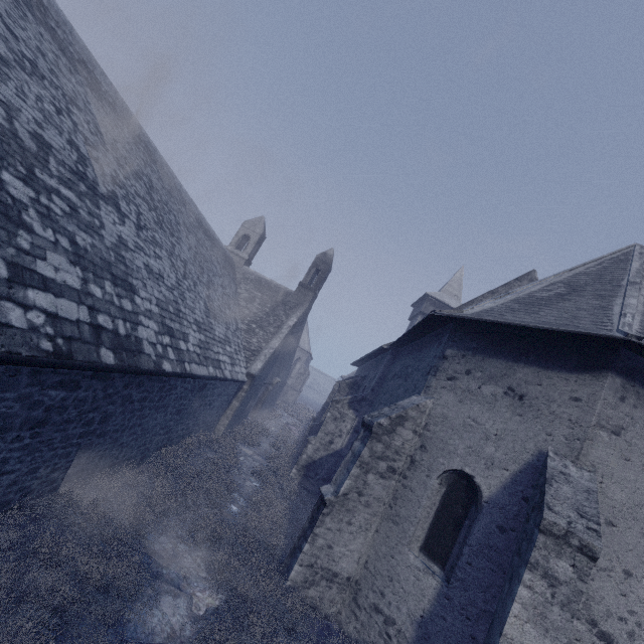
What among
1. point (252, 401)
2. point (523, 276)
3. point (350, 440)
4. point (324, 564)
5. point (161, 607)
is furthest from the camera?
point (252, 401)

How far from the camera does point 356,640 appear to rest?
21.0ft

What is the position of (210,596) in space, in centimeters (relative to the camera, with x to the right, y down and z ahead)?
(-194, 479, 562)

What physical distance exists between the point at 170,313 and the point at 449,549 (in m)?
8.17

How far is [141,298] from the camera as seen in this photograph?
7.04 m

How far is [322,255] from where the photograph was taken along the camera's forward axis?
74.0 feet

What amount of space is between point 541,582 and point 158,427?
8.55 metres

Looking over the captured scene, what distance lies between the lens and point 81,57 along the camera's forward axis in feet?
27.8

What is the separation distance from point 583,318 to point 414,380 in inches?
168

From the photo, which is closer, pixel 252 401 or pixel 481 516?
pixel 481 516

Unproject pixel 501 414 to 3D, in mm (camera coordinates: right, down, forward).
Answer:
(3698, 1895, 6629)

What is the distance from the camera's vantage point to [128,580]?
4.85 meters

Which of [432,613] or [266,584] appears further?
[266,584]

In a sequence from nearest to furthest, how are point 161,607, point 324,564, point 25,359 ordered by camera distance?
1. point 25,359
2. point 161,607
3. point 324,564

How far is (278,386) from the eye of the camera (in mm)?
25594

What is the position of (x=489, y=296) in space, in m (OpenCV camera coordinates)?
(7.76, -1.19, 14.91)

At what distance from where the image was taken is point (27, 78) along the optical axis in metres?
5.77

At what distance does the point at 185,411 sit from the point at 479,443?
8.16 meters

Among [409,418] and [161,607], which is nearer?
[161,607]

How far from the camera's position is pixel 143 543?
5.87 m

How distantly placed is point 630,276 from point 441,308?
66.7ft

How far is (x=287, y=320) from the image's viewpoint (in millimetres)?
19562

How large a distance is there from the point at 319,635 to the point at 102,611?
13.8 feet
